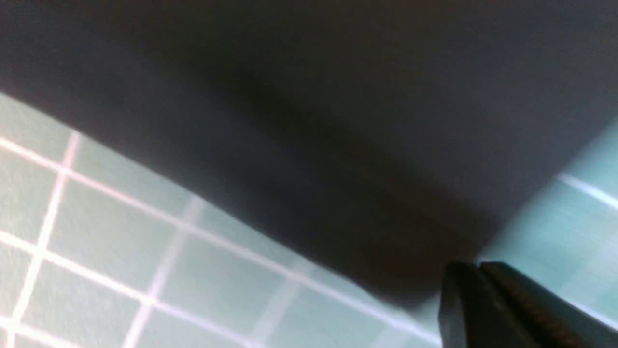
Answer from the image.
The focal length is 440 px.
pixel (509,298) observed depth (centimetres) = 9.2
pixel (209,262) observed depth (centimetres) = 14.8
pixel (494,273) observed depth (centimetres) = 10.1
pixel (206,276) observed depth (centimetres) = 15.0
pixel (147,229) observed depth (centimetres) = 14.6
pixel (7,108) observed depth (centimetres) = 13.4
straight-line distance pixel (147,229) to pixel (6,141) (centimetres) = 5.2
